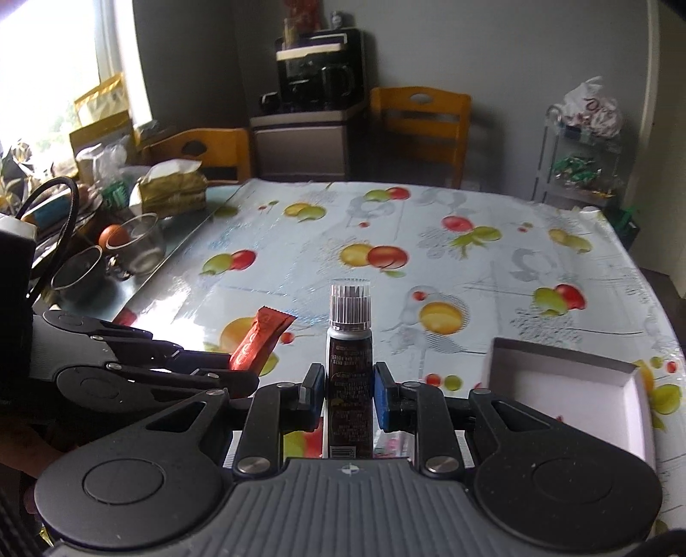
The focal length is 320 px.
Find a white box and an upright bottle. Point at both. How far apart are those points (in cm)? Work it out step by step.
White box: at (570, 385), depth ≈ 27.9 cm
Upright bottle: at (349, 385), depth ≈ 12.5 cm
Offset in the image plane ≈ 24.9 cm
Depth offset = 27.9 - 12.5 = 15.4 cm
Straight-line distance = √(offset in the image plane² + depth offset²) = √(24.9² + 15.4²) = 29.3 cm
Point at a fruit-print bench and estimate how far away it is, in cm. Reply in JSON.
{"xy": [492, 274], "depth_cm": 43.1}
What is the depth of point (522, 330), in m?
0.351
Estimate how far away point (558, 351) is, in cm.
27.7
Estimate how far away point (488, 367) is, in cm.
27.0
